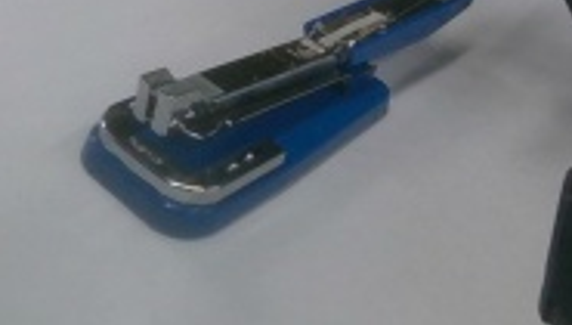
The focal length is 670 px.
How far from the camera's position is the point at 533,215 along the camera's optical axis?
271 millimetres

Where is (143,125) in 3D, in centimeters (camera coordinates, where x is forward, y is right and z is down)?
(22.1, -4.8, -1.2)

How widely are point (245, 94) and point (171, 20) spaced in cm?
10.4

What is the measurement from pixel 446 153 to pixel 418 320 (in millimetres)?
94

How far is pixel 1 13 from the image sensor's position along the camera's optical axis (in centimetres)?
28.4

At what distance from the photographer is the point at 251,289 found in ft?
0.665

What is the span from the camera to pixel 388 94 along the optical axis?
0.295 metres

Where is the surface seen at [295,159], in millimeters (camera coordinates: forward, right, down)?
(243, 2, -1)

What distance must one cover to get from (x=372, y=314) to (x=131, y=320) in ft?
0.239

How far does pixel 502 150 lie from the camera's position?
0.302m

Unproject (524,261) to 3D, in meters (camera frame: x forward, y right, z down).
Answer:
(0.247, 0.079, 0.034)

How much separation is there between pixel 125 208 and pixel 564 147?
0.655ft

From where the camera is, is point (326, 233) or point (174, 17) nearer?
point (326, 233)

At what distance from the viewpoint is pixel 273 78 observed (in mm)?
241

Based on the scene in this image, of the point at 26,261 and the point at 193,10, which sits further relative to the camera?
the point at 193,10

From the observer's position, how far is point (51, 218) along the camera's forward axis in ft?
0.659

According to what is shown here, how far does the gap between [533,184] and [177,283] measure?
159 mm

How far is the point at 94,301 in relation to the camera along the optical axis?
0.596ft

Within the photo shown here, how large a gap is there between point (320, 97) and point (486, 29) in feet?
0.555

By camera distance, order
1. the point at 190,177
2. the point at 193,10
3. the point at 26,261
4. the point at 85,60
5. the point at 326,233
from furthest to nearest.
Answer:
the point at 193,10, the point at 85,60, the point at 326,233, the point at 190,177, the point at 26,261

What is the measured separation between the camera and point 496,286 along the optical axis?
23.4 centimetres

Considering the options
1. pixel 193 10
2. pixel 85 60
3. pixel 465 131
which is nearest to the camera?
pixel 85 60
